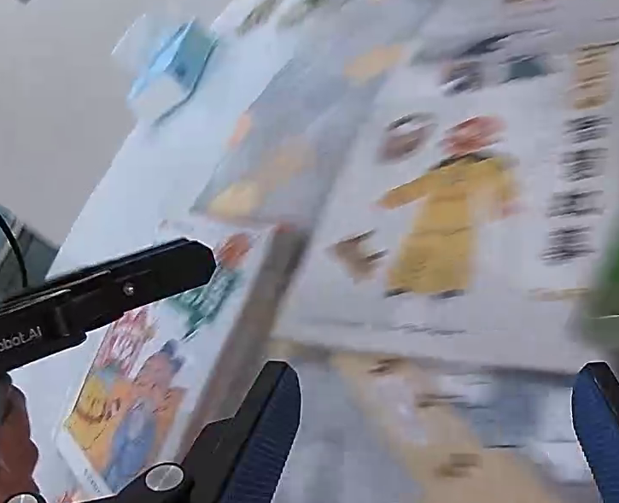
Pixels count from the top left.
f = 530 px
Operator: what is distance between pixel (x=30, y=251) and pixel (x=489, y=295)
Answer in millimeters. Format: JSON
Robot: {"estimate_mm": 1674}
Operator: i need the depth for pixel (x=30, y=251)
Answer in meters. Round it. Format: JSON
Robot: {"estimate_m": 1.55}
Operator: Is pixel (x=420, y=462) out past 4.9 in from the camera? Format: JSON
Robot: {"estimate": true}
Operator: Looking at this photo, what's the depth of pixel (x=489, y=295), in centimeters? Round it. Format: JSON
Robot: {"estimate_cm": 20}
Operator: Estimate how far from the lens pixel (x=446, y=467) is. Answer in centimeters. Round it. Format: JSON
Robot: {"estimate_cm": 18}
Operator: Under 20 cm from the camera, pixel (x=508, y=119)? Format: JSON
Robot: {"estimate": false}
